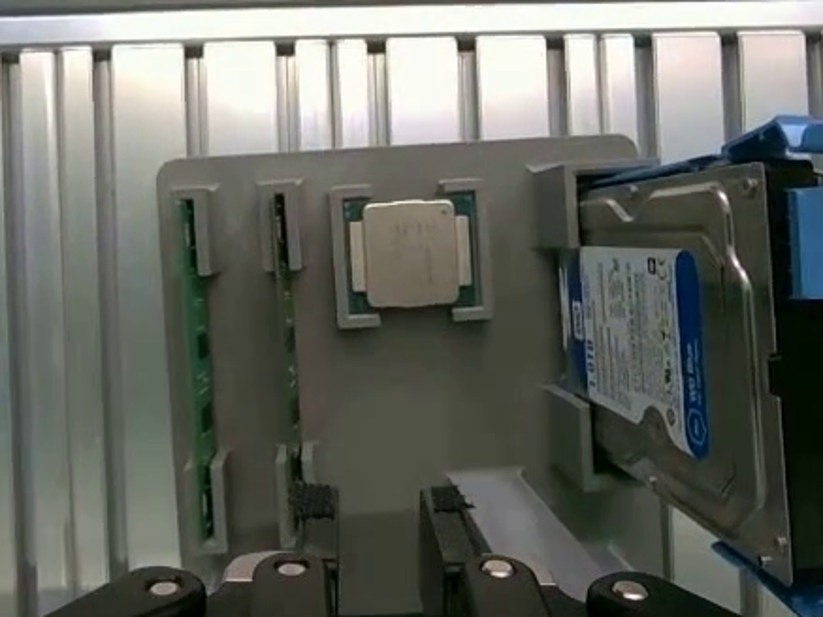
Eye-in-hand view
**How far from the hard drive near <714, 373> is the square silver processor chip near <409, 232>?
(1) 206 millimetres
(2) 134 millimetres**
2

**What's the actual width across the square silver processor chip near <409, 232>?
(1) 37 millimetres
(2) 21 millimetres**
1

